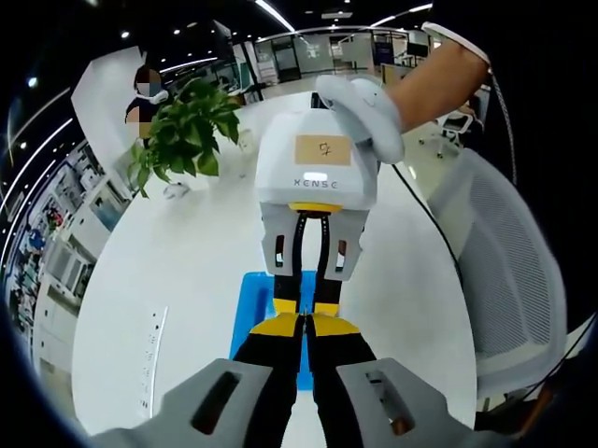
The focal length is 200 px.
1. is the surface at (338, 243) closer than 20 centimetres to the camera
yep
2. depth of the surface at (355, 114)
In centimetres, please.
around 8.6 centimetres
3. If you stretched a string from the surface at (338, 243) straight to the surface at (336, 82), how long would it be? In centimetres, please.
around 11.6 centimetres
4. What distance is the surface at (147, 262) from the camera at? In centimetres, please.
around 42.1 centimetres
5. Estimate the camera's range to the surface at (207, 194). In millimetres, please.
around 567 millimetres
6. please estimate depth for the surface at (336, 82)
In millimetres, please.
around 81 millimetres
